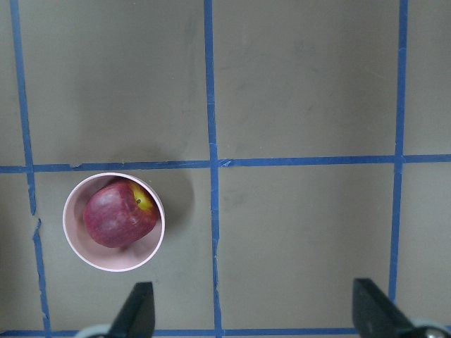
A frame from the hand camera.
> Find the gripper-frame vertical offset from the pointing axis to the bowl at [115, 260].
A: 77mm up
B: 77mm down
B
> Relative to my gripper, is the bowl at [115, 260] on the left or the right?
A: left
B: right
A
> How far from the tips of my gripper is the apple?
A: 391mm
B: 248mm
B
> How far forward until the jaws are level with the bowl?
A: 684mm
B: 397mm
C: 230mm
C
